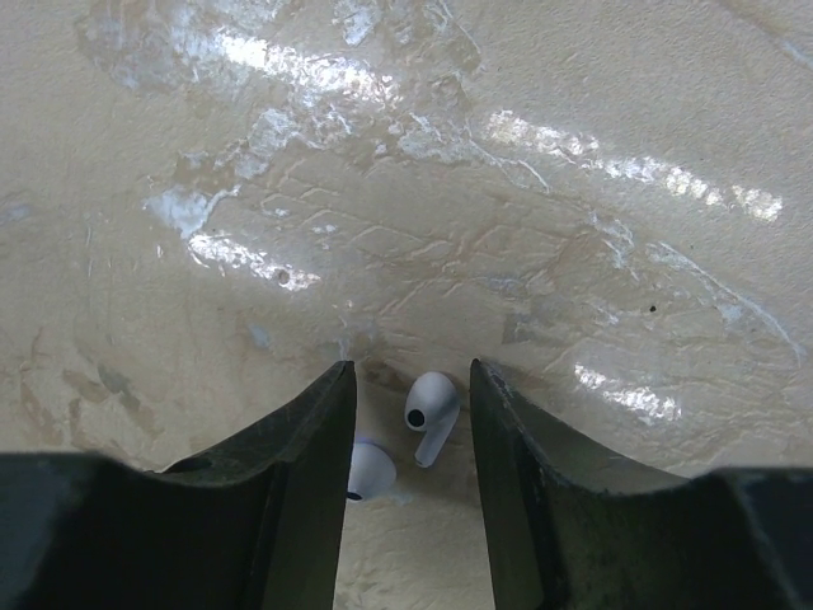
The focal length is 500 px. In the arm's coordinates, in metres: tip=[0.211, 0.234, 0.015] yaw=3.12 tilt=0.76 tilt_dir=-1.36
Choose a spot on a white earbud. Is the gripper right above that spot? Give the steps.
White earbud: at (430, 409)
Going straight down, the gripper lands at: (416, 367)
Gap right in the image: about 0.006 m
Gap up in the image: about -0.010 m
Image right, in the arm's axes = (cos(yaw), sin(yaw)) = (cos(3.12), sin(3.12)) = (-1.000, 0.022)
Image up, in the arm's axes = (-sin(yaw), cos(yaw)) = (-0.022, -1.000)
Move = gap right * image right + gap up * image up = 0.006 * (-1.000, 0.022) + (-0.010) * (-0.022, -1.000) = (-0.006, 0.010) m
Target = tip + move = (0.211, 0.234) + (-0.006, 0.010) = (0.205, 0.244) m
Distance to move = sqrt((-0.006)^2 + 0.010^2) = 0.012 m
Lined up (within 0.02 m)? 0.012 < 0.02, so yes
